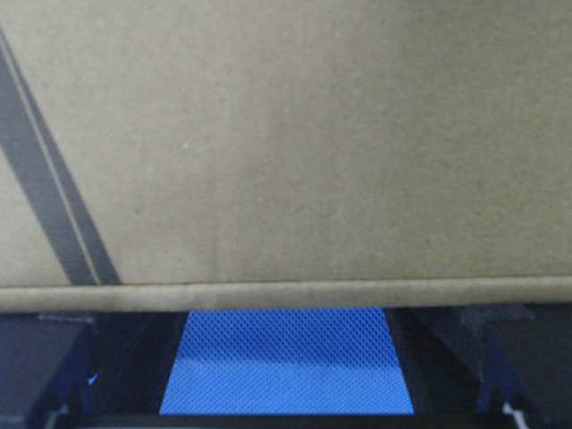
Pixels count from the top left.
Prompt: what is distance of the spot at pixel (204, 361) to the camera
Response: Looks like 0.185 metres.

Prompt: the depth at the spot at pixel (355, 340)?
Response: Depth: 0.185 metres.

Prompt: From this vantage point, how far off is the spot at pixel (300, 409)?
Response: 0.192 metres or so.

Prompt: How far off is the spot at pixel (195, 352) from whoever took this picture?
Response: That's 0.184 metres.

